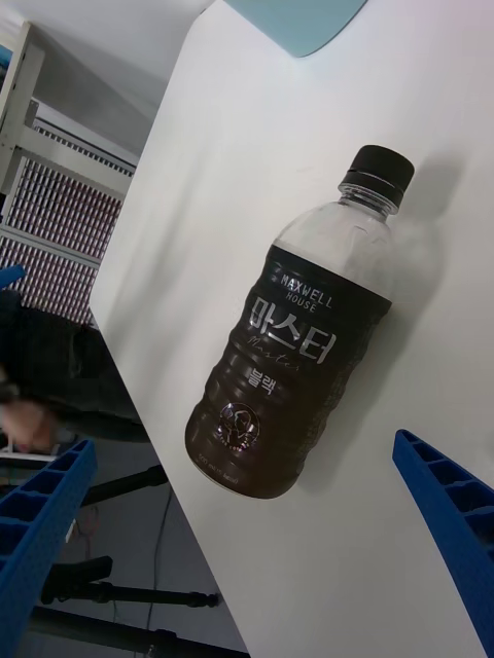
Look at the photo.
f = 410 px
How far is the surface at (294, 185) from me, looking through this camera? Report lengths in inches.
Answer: 13.0in
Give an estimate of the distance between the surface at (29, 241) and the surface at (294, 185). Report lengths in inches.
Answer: 124.9in
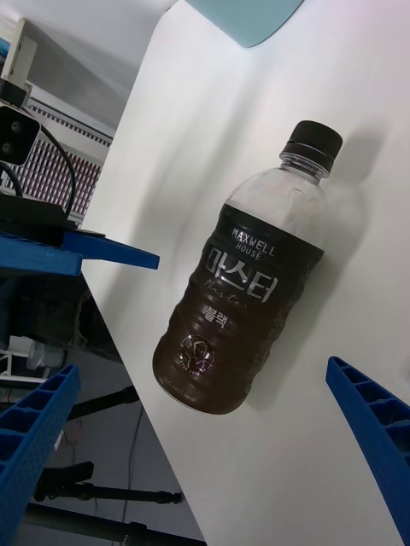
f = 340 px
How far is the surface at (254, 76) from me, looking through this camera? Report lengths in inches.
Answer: 13.9in
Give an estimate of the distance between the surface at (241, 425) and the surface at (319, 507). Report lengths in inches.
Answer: 2.8in
